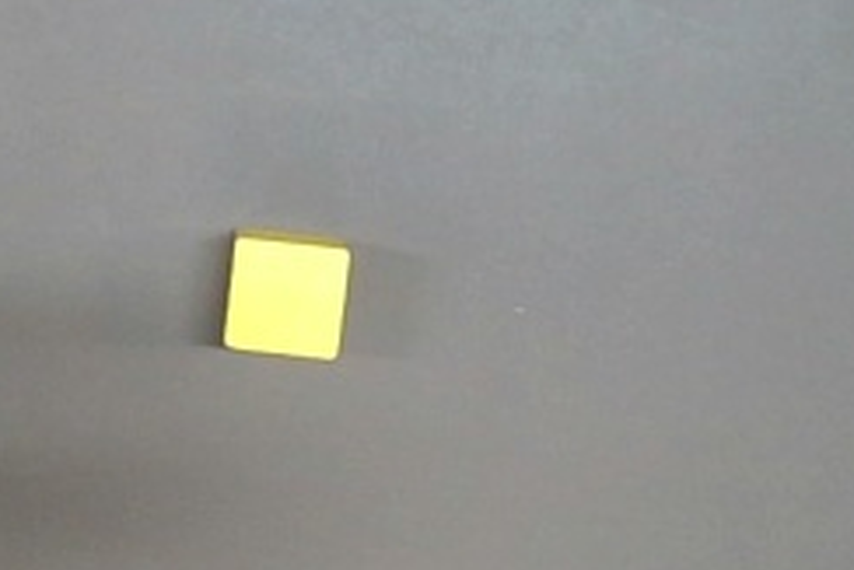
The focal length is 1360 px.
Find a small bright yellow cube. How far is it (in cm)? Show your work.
Pixel: (292, 278)
Edges: (280, 355), (293, 237)
Apparent size = sqrt((293 - 280)**2 + (355 - 237)**2) = 119 px
True size ~ 5.2 cm
Distance = focal length * true size / apparent size = 1360 * 5.2 / 119 = 59.4 cm
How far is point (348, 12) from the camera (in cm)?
61.9
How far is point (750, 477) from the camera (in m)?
0.645
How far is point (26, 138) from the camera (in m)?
0.628
